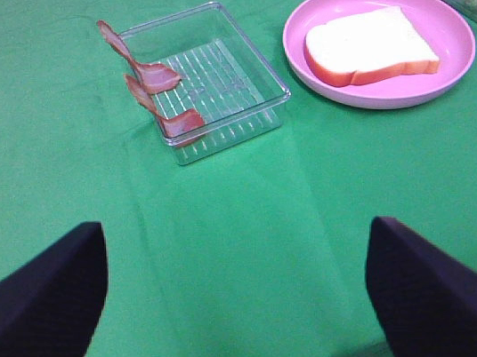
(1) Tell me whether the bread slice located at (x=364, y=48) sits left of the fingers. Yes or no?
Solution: No
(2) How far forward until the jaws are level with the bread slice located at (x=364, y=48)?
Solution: 16 inches
